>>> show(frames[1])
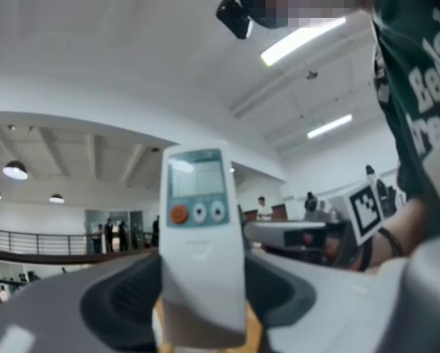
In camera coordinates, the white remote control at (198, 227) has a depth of 0.09 m.
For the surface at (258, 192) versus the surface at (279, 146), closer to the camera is the surface at (279, 146).
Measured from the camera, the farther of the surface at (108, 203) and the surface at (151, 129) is the surface at (108, 203).
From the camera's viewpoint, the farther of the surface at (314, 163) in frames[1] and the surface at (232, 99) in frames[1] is the surface at (314, 163) in frames[1].
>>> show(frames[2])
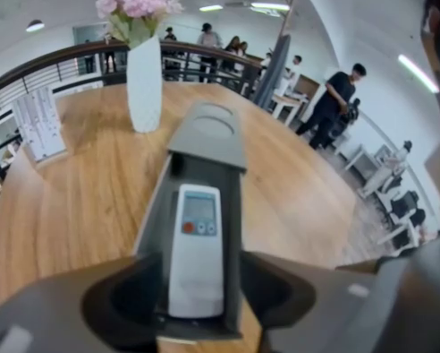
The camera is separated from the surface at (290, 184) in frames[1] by 4.50 m.
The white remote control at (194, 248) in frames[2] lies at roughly 0.14 m from the camera.
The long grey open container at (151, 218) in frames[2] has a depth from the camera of 0.12 m.
